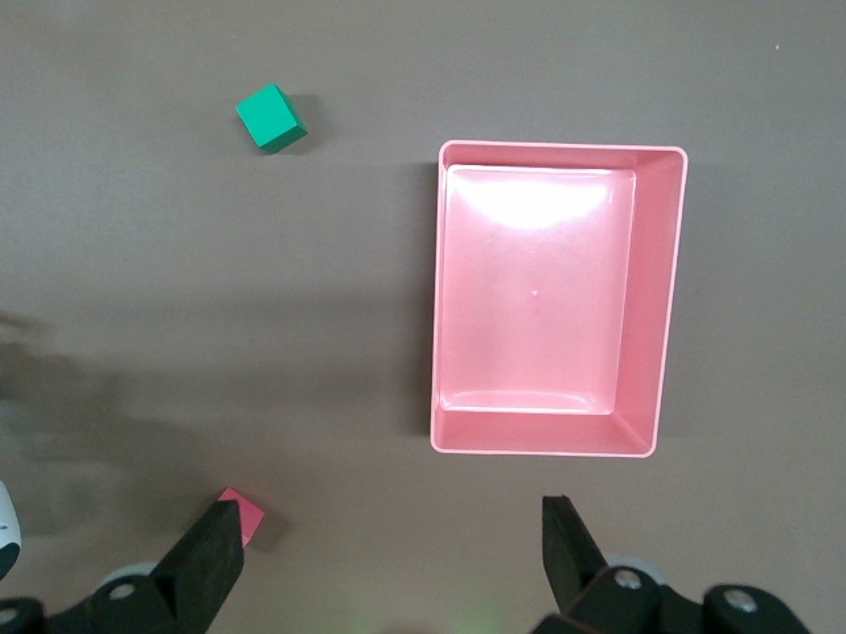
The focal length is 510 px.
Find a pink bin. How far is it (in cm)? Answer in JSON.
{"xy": [559, 234], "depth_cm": 59.8}
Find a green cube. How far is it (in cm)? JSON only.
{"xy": [269, 115], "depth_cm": 53.8}
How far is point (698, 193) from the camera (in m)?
0.59
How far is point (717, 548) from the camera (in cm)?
67.3
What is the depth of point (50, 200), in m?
0.60
